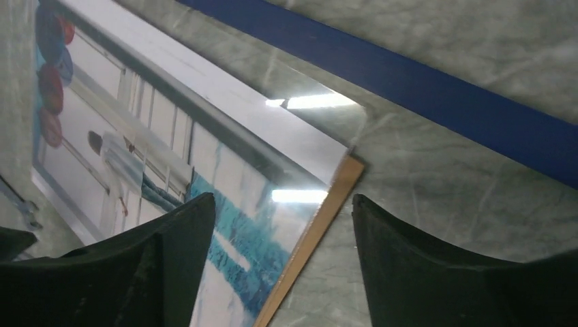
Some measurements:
(1) How far away is the brown backing board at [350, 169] from the hand's fingertips? Tell me briefly.
Solution: Close to 4.6 cm.
(2) Please estimate the fingertips' distance from the navy moulding. Tell me briefly.
Solution: 10.5 cm away.
